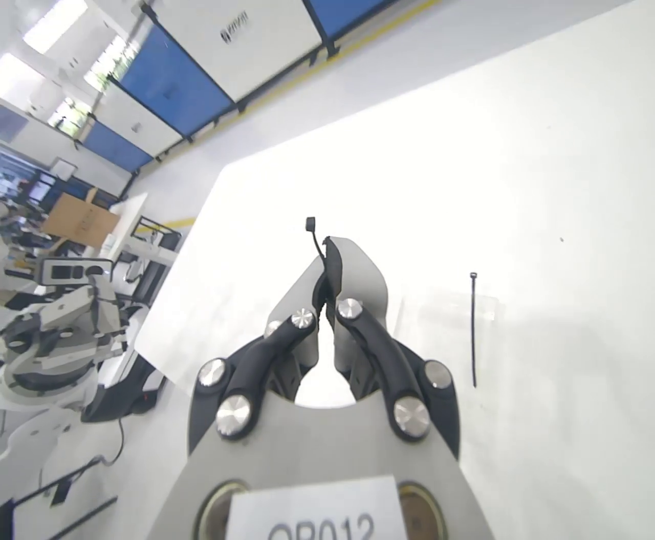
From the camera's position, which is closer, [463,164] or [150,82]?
[463,164]

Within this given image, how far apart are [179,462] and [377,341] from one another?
1694 millimetres

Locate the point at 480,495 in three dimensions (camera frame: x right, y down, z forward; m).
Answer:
(0.111, 0.180, 0.172)

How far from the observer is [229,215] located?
58.4 cm

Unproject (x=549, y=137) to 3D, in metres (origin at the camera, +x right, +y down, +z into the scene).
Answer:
(0.230, -0.126, 0.244)

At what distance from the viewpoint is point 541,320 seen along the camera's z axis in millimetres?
193

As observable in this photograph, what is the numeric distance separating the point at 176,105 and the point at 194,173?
883mm

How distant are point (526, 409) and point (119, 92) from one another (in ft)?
13.652

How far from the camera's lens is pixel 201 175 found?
8.324ft

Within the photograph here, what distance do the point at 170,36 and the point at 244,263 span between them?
2.860 m

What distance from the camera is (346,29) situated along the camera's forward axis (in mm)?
1873

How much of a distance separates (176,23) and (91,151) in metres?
3.046

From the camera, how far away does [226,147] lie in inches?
96.19

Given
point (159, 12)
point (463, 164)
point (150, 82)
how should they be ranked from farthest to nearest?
point (150, 82), point (159, 12), point (463, 164)

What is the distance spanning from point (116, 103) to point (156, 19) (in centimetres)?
145.6

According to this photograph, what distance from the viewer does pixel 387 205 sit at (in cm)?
32.8

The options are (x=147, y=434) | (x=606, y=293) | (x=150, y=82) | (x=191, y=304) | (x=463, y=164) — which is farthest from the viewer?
(x=150, y=82)

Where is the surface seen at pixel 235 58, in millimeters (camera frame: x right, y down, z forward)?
(-909, -1874, 2158)

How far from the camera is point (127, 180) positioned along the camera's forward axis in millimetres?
3991

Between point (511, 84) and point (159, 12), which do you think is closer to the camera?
point (511, 84)

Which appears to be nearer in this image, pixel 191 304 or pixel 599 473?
pixel 599 473

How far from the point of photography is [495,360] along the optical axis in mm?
199

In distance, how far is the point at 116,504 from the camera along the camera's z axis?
129.7cm
